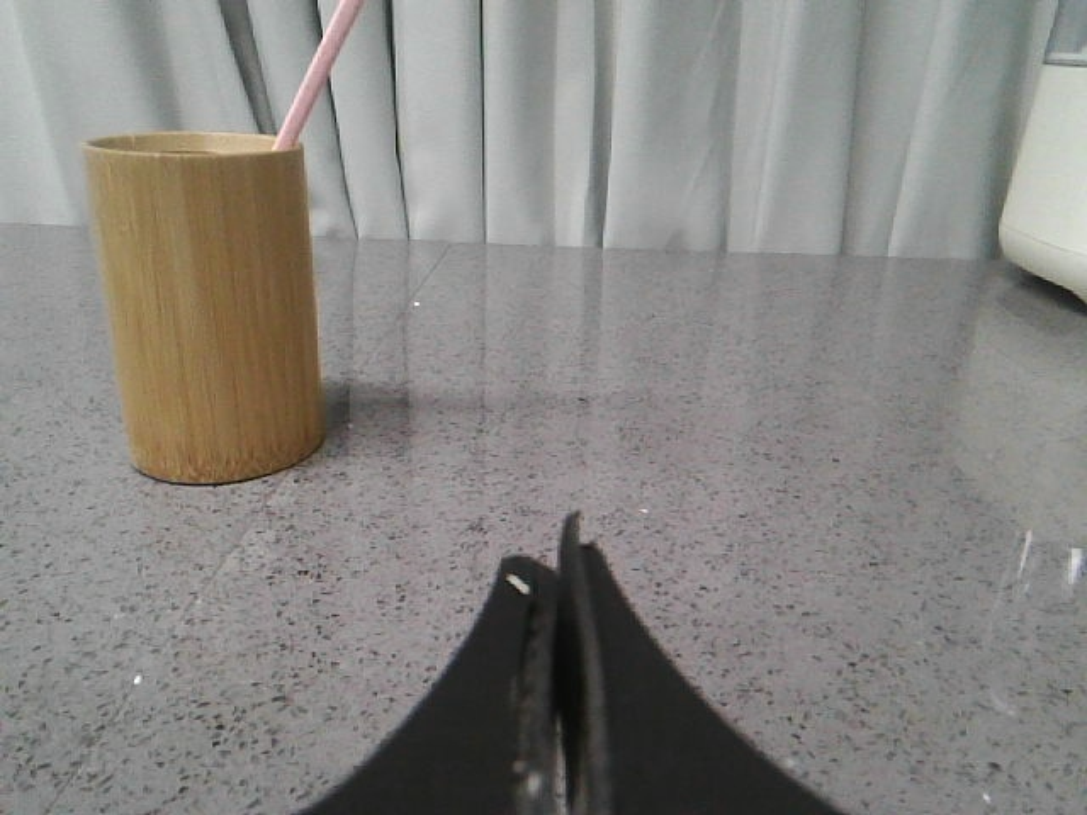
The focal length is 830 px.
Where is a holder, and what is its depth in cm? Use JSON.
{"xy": [208, 306], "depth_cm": 31.3}
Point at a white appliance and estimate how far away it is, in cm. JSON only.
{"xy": [1048, 146], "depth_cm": 60.8}
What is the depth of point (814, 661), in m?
0.251
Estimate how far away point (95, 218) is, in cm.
31.1
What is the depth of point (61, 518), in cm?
31.6
